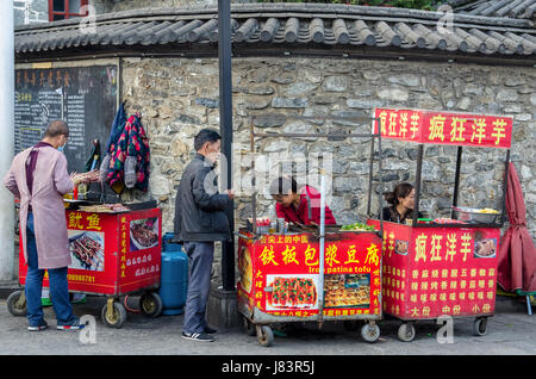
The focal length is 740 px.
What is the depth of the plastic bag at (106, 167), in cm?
928.9
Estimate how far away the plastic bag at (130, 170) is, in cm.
902.3
